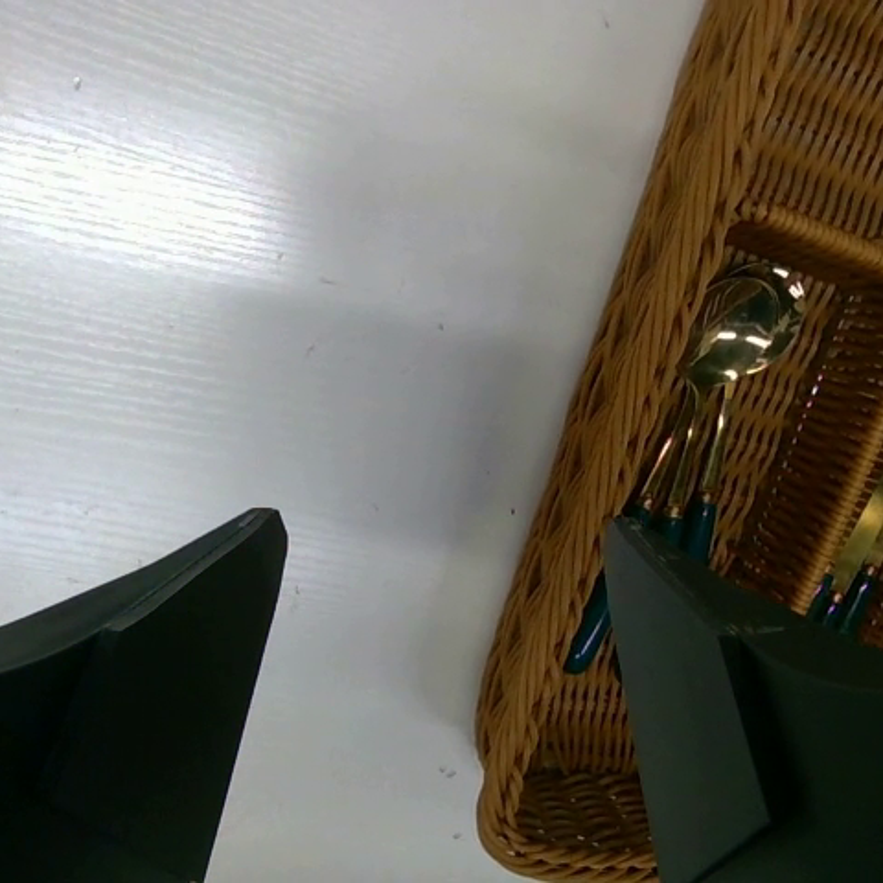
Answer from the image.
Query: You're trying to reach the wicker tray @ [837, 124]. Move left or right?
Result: right
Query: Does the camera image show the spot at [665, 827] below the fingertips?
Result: yes
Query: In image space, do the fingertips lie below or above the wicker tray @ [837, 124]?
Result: below
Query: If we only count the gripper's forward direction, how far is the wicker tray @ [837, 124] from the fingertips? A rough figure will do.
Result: 0.20 m
